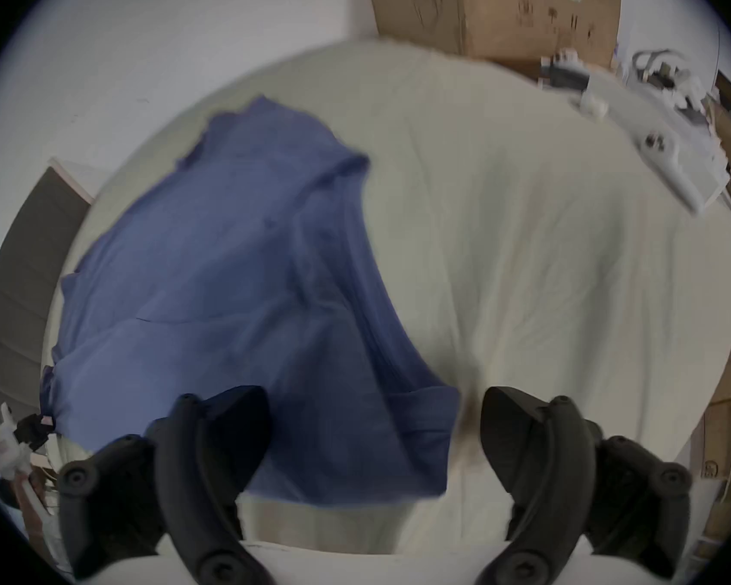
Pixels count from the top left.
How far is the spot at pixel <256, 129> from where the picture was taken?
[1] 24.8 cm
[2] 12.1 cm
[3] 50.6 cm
1
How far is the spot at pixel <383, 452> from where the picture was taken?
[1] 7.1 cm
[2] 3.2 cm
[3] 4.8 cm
1
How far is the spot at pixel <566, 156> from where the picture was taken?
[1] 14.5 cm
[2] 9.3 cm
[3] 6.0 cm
1
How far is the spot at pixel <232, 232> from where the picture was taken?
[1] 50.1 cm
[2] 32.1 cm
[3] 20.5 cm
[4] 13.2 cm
4
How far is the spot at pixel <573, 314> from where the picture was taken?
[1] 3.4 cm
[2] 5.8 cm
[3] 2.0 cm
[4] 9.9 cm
4
